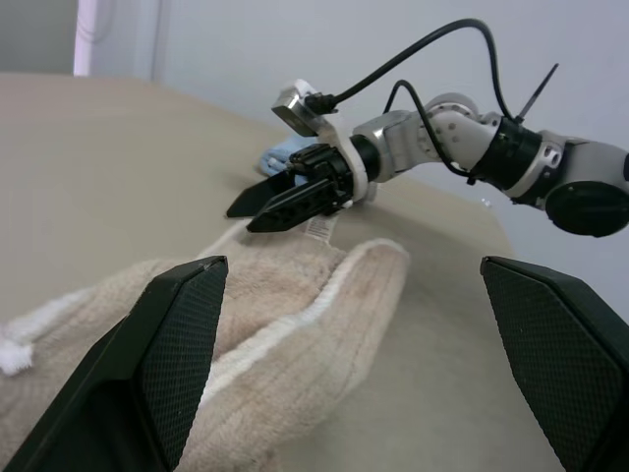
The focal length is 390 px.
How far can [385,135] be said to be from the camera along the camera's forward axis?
0.369 meters

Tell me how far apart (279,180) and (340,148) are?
71 mm

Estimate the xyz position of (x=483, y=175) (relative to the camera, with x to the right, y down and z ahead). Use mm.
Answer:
(151, -57, 353)

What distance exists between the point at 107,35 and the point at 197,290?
3.601 feet

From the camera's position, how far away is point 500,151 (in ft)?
1.091

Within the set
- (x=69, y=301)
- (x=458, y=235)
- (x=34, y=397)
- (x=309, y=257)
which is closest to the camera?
(x=34, y=397)

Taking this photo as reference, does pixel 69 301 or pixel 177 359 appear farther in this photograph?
pixel 69 301

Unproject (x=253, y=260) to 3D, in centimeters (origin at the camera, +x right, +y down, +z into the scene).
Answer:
(-4.9, 1.7, 29.4)

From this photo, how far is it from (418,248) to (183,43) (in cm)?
74.1

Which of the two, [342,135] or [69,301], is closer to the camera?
[69,301]

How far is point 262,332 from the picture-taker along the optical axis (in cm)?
21.6

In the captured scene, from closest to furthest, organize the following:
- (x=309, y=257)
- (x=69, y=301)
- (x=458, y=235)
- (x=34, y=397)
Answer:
(x=34, y=397)
(x=69, y=301)
(x=309, y=257)
(x=458, y=235)

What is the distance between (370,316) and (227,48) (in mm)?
740

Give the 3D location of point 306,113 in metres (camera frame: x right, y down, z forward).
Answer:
(-0.009, -0.103, 0.320)

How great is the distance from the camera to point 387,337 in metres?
0.259

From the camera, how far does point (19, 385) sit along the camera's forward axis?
159 mm

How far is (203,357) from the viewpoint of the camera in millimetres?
84

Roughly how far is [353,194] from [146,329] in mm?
300

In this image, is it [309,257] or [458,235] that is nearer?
[309,257]

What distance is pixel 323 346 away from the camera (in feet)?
0.743

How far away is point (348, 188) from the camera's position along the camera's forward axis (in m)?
0.343

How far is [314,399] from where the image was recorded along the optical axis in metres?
0.192

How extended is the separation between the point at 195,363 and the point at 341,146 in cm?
28.4
